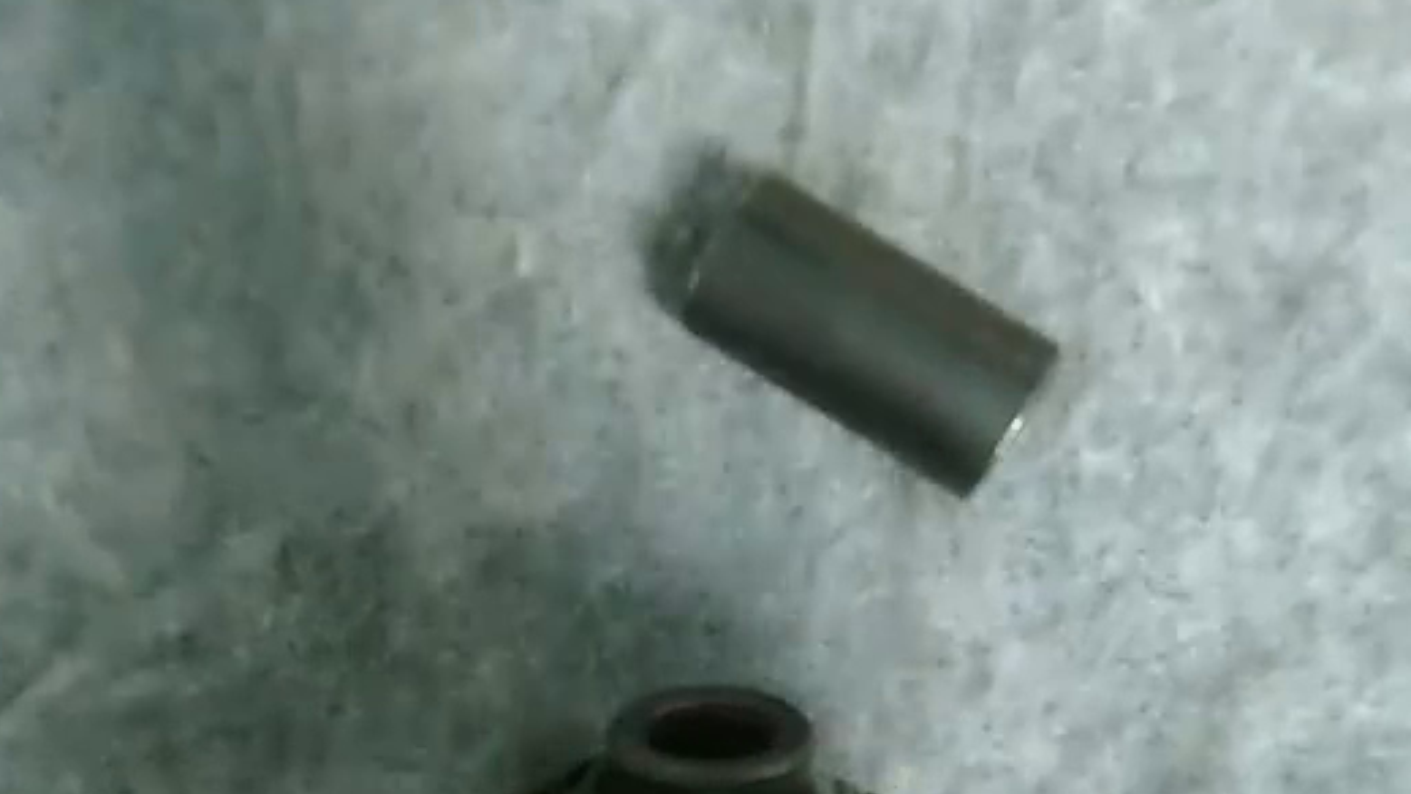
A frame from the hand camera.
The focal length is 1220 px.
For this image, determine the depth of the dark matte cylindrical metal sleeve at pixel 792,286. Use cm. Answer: It's 11.2cm away.
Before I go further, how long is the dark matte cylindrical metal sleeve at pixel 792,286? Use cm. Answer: I'd say 3.3cm.
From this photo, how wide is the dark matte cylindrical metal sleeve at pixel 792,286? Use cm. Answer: Maybe 1.6cm.
